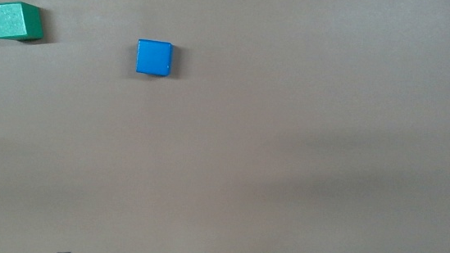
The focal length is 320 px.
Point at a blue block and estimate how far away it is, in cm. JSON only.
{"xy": [153, 54], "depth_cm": 48.6}
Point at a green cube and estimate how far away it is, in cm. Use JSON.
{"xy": [17, 19], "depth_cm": 47.7}
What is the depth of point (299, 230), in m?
0.606
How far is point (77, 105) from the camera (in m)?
0.560
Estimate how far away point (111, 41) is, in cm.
52.8
